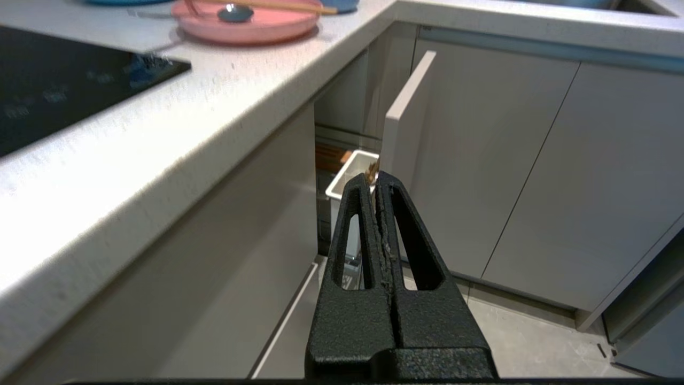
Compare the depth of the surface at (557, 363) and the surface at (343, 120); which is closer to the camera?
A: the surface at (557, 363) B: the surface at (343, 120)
B: the surface at (343, 120)

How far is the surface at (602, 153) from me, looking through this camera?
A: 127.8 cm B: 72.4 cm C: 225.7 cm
B: 72.4 cm

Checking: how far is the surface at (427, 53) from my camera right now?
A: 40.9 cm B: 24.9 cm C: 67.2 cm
C: 67.2 cm

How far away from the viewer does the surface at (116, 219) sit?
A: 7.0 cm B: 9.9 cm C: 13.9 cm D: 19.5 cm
D: 19.5 cm

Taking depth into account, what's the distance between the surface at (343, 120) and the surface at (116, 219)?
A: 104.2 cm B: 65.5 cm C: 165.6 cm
B: 65.5 cm

